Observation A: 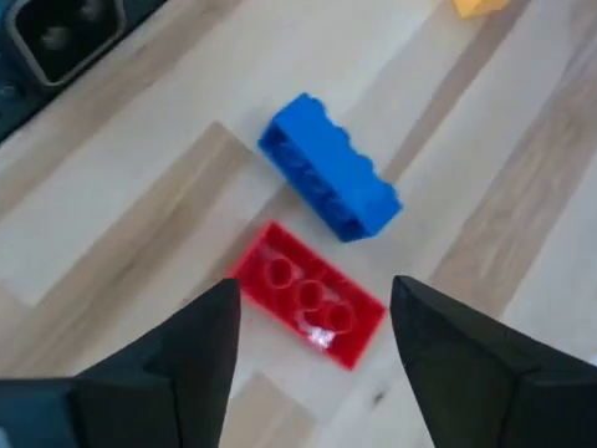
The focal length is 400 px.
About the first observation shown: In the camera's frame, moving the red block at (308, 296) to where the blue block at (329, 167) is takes 8 mm to the right, 53 mm up and 2 mm back.
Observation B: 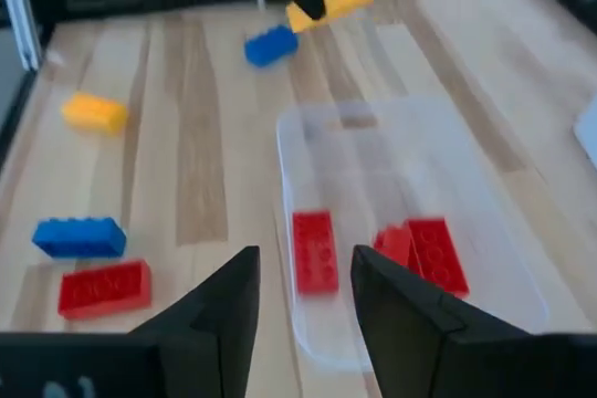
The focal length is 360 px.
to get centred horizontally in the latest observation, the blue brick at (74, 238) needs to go right.
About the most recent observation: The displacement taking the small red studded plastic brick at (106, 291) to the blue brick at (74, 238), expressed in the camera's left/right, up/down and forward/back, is 33 mm to the left, 39 mm up and 16 mm forward.
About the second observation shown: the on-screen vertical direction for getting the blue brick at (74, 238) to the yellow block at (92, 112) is up
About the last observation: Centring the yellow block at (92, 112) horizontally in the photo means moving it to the right.
